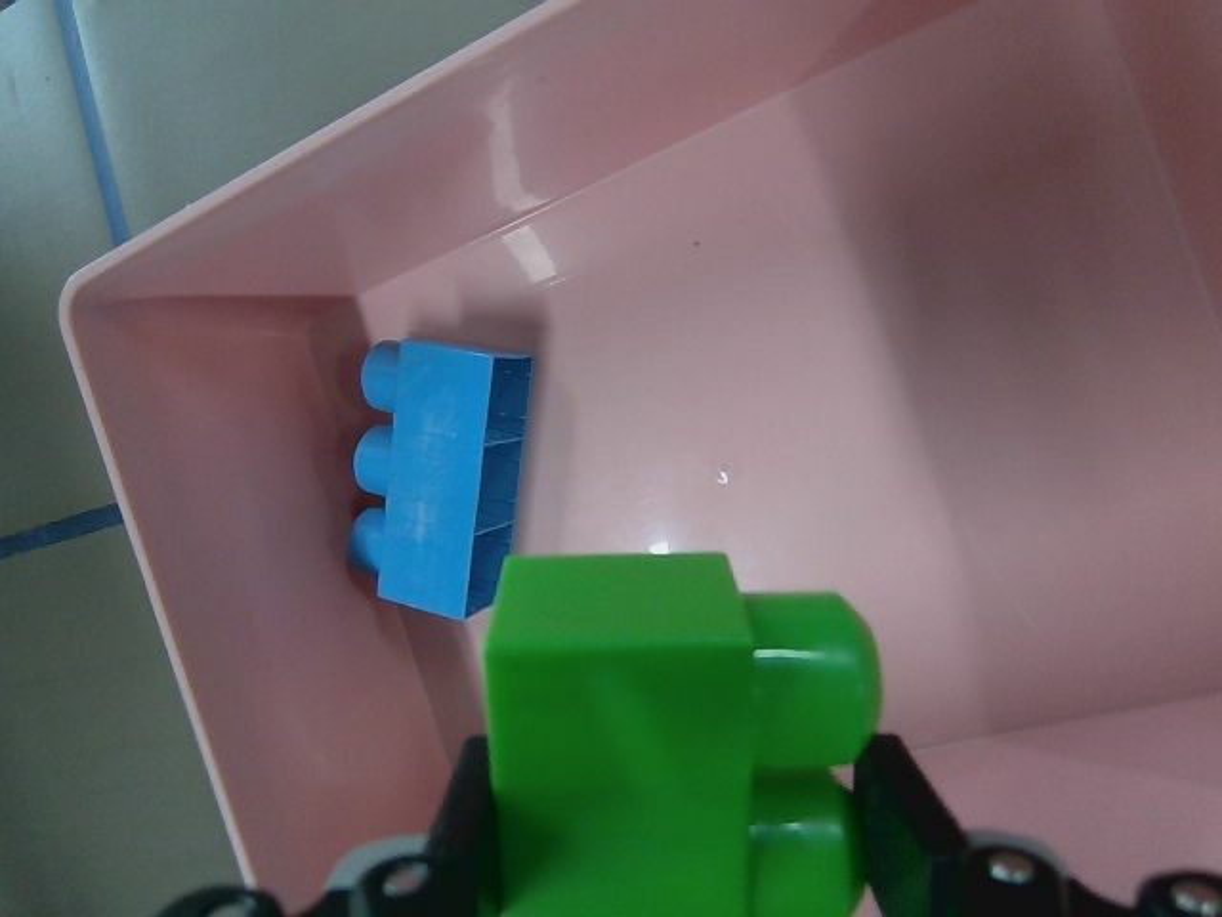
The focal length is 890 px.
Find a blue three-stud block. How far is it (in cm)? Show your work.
Position in the image: (443, 478)
Edges: (423, 610), (450, 346)
Apparent size = √((450 − 423)² + (610 − 346)²) = 265 px
True size ≈ 9.4 cm
Distance = focal length × true size / apparent size = 890 × 9.4 / 265 = 31.6 cm
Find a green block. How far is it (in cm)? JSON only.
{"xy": [631, 728], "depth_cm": 12.9}
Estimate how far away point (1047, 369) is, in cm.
27.3
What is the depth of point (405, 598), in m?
0.32
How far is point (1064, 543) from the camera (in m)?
0.28
